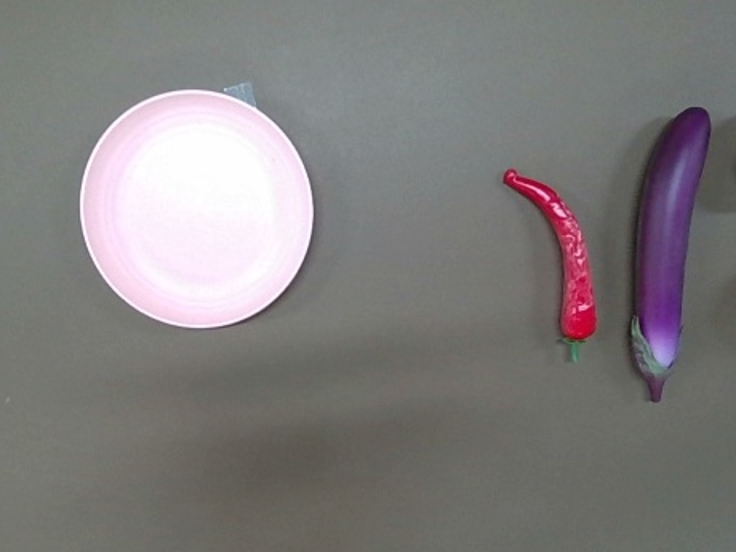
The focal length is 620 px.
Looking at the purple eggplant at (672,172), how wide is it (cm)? 3.8 centimeters.
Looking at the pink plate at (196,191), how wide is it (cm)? 19.6 centimeters.
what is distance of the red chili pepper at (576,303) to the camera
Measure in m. 0.537 meters.
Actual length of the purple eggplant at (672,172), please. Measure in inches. 9.0 inches.
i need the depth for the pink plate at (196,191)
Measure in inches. 21.0 inches.
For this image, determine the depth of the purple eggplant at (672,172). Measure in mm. 503 millimeters.
